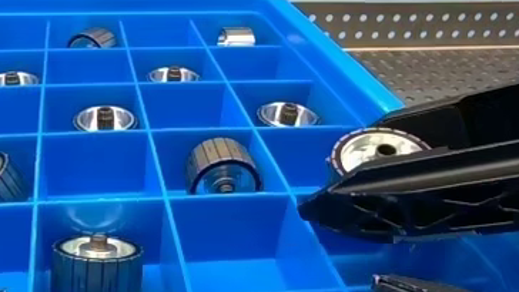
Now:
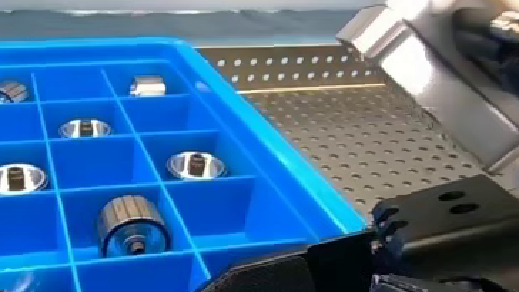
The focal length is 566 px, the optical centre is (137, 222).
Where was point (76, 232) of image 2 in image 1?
[167, 170]
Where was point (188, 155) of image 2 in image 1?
[280, 105]
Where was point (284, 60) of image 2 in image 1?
[379, 17]
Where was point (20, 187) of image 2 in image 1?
[109, 127]
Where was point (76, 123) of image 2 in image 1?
[164, 70]
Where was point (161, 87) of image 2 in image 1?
[251, 38]
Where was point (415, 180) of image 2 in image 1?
out of view
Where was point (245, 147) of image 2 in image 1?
[342, 96]
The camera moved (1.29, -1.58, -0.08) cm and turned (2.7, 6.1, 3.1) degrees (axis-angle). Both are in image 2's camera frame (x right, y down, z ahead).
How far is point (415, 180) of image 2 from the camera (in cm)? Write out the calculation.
Same point in image 1: out of view, so can't triangulate
Depth ≈ 38.5 cm
